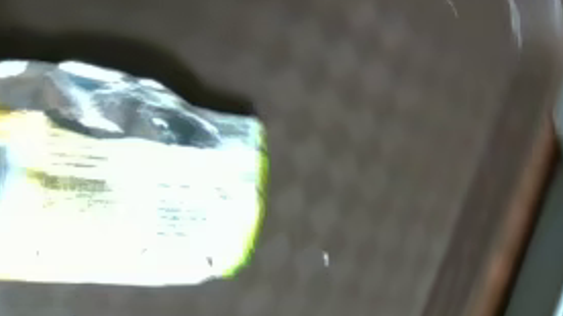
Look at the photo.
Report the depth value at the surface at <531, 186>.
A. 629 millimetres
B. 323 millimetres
B
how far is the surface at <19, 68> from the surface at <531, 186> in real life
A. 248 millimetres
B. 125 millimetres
A
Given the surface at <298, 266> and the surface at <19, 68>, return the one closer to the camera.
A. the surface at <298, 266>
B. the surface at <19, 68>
B
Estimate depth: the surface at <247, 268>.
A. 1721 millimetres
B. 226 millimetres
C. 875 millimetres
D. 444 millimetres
B
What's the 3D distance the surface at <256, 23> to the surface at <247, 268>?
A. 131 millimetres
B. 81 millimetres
B
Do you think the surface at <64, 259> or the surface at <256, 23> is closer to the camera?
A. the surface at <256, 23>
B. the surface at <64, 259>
B
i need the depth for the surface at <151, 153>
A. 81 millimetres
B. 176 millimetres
B
